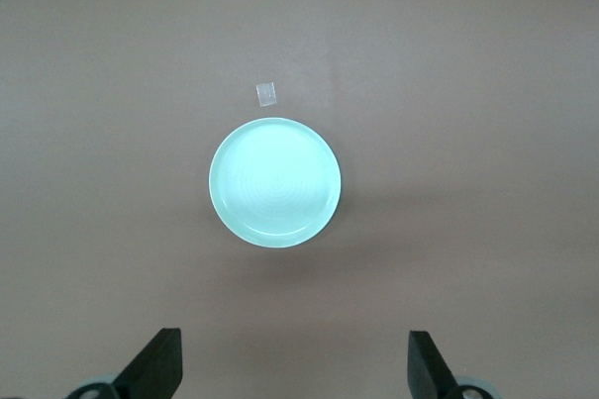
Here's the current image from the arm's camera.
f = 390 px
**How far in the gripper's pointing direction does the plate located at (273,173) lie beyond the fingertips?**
39.6 cm.

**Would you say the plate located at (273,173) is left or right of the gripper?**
Left.

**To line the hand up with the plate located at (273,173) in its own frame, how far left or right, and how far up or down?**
Left 5.7 cm and up 5.6 cm.

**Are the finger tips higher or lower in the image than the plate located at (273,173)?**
Lower.

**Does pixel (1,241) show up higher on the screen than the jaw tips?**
Yes.

